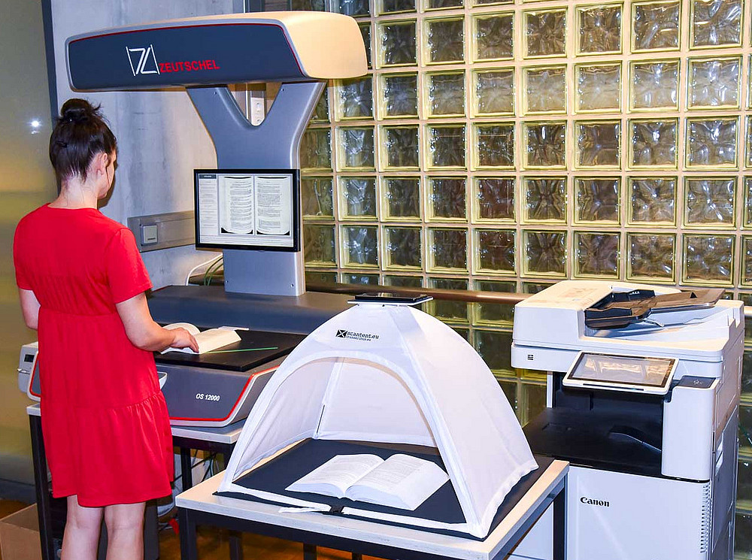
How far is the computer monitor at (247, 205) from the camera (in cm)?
269.5
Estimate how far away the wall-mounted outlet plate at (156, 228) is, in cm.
314.1
